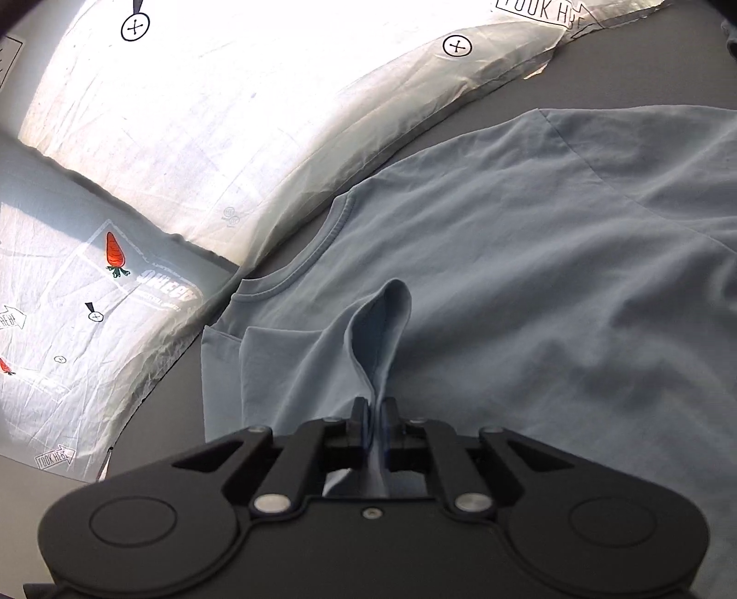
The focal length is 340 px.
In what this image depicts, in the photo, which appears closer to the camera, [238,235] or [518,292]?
[518,292]

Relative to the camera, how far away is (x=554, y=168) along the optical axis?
19.5 cm

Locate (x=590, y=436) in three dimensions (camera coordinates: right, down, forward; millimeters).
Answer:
(99, 54, 129)

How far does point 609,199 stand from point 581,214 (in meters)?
0.02

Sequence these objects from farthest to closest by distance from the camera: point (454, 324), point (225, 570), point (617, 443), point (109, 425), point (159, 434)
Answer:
point (109, 425), point (159, 434), point (454, 324), point (617, 443), point (225, 570)

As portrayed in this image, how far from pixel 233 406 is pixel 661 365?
30.4cm

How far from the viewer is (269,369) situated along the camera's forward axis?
0.24 metres

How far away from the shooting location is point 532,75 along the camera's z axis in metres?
0.24

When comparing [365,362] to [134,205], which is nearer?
[365,362]

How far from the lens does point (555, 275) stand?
0.560 feet

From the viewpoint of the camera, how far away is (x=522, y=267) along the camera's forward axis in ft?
0.60

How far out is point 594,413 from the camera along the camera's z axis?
0.13 m

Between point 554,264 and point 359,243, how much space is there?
15.9 centimetres

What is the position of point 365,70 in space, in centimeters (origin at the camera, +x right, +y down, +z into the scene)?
(-1.1, -24.5, 27.4)

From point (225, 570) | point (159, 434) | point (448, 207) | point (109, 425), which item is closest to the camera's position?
point (225, 570)

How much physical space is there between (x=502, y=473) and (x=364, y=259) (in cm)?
22.1

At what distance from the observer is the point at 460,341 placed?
19.0 centimetres

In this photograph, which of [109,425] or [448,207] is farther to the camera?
[109,425]

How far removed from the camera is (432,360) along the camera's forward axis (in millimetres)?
197

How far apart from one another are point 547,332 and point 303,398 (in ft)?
0.47

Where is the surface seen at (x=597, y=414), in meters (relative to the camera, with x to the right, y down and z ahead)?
(0.103, 0.044, 0.131)

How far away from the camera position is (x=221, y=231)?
1.152 feet

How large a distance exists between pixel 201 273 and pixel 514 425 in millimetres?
386
